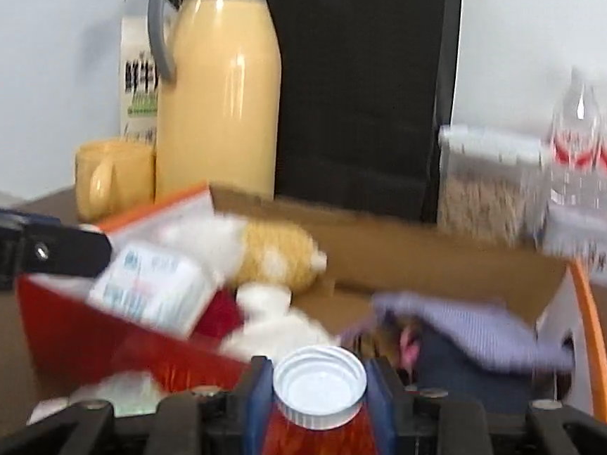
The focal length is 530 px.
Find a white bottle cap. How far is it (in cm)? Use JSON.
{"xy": [320, 381], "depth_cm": 12.3}
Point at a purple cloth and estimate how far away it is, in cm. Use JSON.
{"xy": [488, 333], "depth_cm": 28.8}
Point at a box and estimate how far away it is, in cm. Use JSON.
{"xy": [601, 244], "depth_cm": 50.8}
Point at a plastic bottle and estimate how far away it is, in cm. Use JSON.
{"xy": [578, 114], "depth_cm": 57.1}
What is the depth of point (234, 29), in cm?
50.3
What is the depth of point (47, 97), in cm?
96.1
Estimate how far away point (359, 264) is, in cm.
44.1
